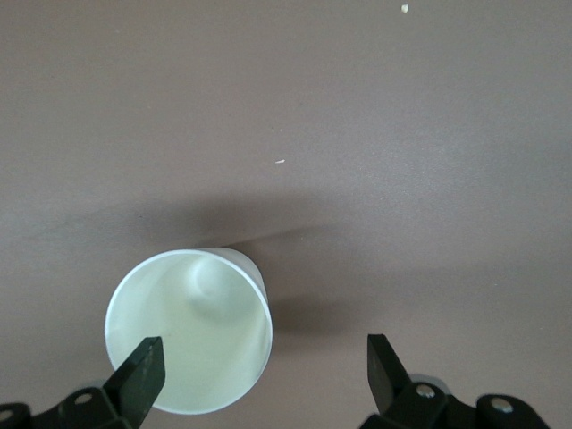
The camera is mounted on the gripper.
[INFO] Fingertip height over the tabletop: 6.9 centimeters.
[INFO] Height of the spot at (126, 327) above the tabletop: 6.5 centimeters.
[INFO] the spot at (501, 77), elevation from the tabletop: 0.0 centimeters.
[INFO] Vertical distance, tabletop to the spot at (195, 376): 5.6 centimeters.
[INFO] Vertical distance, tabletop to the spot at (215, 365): 4.7 centimeters.
